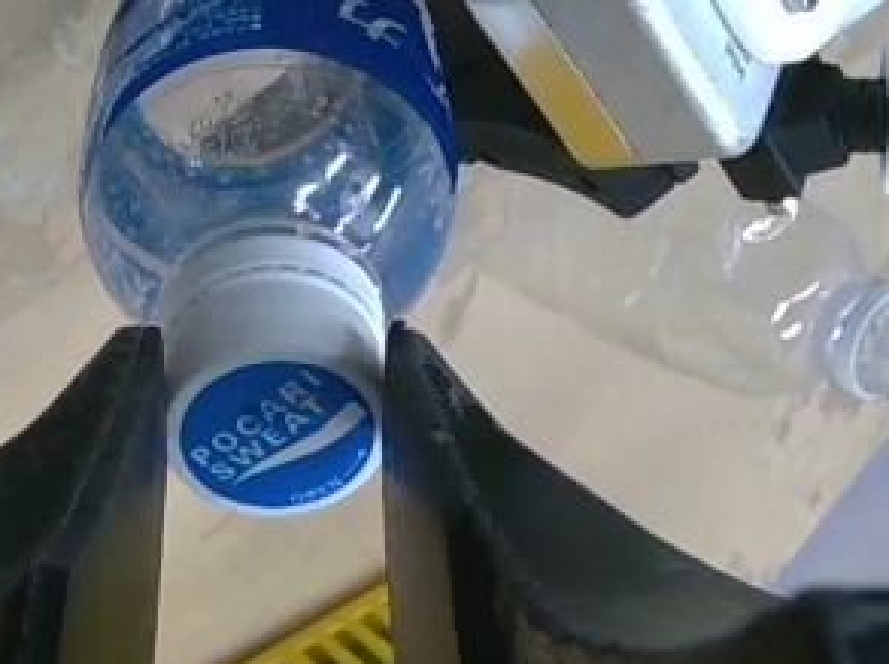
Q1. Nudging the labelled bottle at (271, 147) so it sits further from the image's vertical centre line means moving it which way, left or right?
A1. left

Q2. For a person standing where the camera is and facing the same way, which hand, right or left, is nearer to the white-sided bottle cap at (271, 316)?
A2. left

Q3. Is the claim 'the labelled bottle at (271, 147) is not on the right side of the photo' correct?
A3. yes

